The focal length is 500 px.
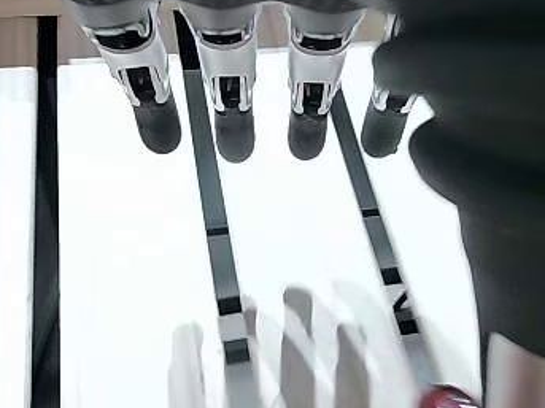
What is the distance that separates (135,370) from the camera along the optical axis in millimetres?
185

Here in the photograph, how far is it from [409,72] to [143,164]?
0.19 m

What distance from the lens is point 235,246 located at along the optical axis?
0.21 m

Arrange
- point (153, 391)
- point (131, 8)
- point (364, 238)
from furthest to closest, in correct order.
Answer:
1. point (364, 238)
2. point (153, 391)
3. point (131, 8)

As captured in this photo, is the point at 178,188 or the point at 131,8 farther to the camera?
the point at 178,188

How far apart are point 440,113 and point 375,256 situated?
160 mm

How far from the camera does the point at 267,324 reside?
0.651 feet

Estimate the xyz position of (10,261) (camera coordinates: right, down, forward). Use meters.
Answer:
(-0.107, 0.024, 0.204)

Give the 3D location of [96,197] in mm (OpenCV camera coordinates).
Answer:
(-78, -2, 222)

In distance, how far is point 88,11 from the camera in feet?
0.34

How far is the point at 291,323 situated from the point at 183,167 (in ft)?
0.29

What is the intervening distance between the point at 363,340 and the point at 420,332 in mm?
25

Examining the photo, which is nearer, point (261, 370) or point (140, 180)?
point (261, 370)

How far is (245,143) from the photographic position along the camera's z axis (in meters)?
0.17

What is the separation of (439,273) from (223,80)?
0.13 meters

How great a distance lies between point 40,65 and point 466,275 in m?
0.23

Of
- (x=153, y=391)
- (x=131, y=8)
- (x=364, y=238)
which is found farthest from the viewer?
(x=364, y=238)

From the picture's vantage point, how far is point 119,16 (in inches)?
4.24

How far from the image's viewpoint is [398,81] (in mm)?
66

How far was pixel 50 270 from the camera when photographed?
8.06 inches

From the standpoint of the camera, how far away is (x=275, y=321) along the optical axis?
199mm

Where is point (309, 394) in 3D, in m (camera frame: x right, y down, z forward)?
(0.014, 0.074, 0.185)
